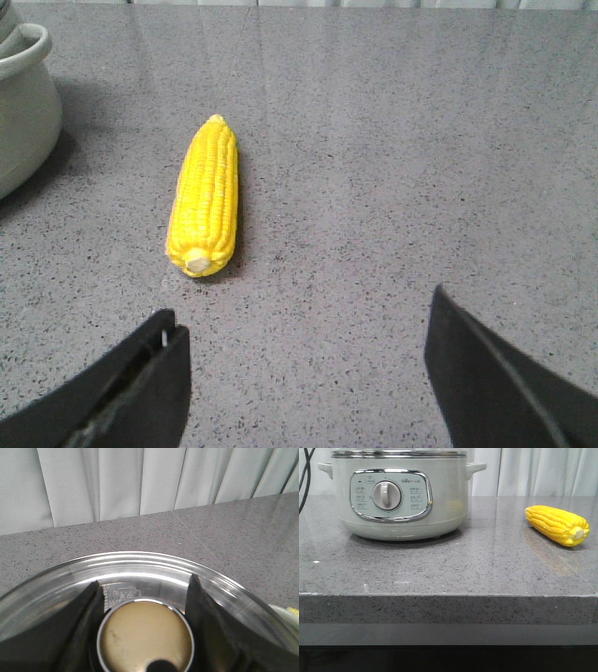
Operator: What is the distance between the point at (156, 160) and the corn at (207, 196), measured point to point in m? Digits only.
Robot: 0.133
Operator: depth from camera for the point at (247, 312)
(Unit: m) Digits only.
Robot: 0.320
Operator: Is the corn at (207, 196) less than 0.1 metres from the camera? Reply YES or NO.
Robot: NO.
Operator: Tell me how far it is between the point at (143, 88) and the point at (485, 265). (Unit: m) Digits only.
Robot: 0.411
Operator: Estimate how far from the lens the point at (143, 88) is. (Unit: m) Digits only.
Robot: 0.533
